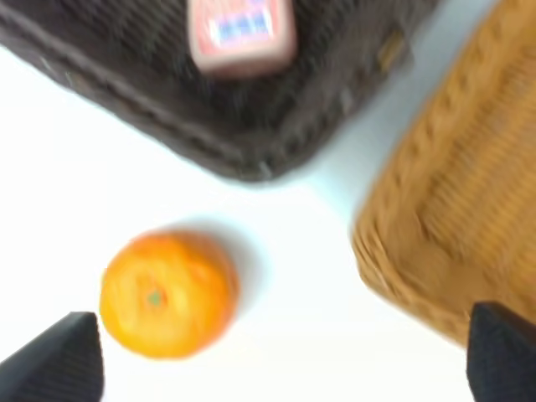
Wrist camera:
How close are the fingertips to the pink bottle, distance-wise? Round it. Don't use digits. Sixteen centimetres.
Determine if the tangerine is positioned left of the end effector. Yes or no? Yes.
Depth estimate for the tangerine, please. Round it. Don't use digits. Twenty-five centimetres.
